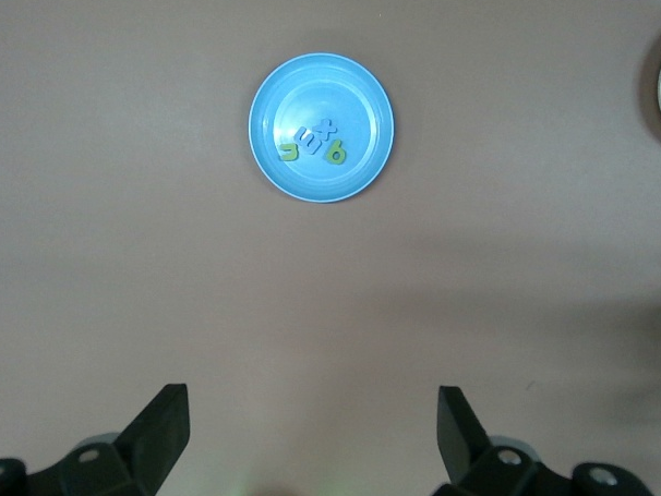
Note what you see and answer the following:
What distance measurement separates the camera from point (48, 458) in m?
0.702

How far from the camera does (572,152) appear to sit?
602 millimetres

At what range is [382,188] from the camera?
2.021 ft

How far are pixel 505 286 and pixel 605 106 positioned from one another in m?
0.293

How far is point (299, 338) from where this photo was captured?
658 mm

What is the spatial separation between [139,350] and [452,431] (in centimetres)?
64.4

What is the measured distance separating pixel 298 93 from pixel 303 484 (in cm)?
62.1

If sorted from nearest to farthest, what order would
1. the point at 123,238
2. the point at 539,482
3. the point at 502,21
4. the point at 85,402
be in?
the point at 539,482 → the point at 502,21 → the point at 123,238 → the point at 85,402

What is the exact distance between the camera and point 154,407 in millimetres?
132

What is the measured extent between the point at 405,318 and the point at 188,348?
0.342 metres

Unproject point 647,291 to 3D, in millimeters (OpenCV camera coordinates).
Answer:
(487, 67, 633)

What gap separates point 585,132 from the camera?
59.6cm

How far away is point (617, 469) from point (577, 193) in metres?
0.608

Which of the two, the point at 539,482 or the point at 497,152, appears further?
the point at 497,152

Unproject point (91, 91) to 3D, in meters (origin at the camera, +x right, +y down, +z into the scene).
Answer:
(-0.339, -0.223, 0.602)

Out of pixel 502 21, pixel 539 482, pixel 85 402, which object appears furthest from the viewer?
pixel 85 402

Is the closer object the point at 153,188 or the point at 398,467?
the point at 153,188

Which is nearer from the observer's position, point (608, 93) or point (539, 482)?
point (539, 482)

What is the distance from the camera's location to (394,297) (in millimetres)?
643

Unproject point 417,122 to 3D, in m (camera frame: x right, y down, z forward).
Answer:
(0.124, -0.179, 0.600)

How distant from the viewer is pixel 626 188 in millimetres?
608

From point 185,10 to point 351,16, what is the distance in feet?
0.748

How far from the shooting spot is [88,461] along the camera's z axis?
0.103 m
